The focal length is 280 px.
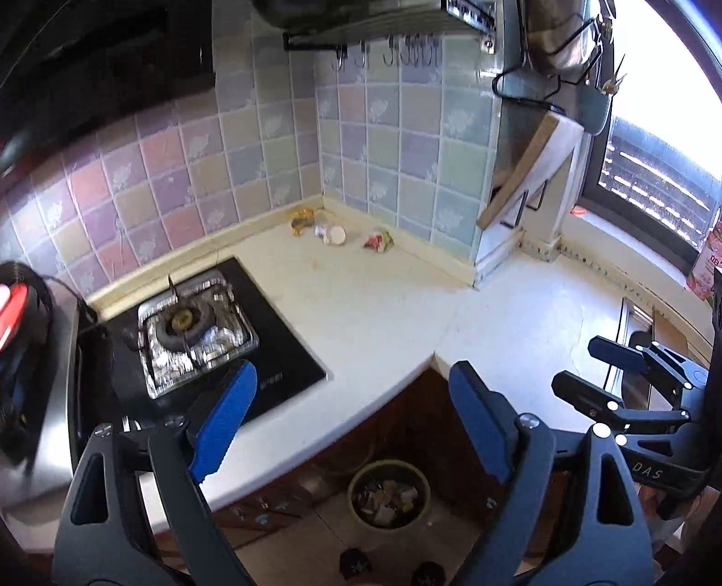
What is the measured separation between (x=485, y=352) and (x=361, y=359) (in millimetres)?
223

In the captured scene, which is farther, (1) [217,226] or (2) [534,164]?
(1) [217,226]

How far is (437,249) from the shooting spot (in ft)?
2.037

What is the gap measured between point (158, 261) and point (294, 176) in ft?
1.539

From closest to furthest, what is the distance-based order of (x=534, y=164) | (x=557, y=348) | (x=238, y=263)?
(x=534, y=164) < (x=557, y=348) < (x=238, y=263)

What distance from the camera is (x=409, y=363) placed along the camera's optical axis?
452 millimetres

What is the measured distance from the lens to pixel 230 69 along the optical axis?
495 mm

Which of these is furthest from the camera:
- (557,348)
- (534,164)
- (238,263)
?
(238,263)

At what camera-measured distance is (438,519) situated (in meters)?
0.740

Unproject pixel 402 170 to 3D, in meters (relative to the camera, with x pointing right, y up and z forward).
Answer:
(0.096, 0.278, 0.596)

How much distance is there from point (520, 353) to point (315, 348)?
1.250 ft

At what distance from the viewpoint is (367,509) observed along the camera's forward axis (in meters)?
0.754

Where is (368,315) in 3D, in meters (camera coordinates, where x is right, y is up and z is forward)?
(0.013, -0.041, 0.526)

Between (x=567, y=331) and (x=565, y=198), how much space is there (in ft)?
1.153

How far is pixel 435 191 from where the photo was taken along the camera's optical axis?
55.8 centimetres

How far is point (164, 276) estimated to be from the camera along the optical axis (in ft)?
2.095

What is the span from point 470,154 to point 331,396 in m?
0.487

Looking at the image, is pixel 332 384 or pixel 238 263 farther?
pixel 238 263

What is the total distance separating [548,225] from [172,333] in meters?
0.932

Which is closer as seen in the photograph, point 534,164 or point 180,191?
point 534,164

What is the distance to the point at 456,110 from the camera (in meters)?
0.426

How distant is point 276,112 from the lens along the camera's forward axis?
64.2 cm

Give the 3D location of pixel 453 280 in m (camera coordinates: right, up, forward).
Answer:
(0.206, 0.026, 0.602)
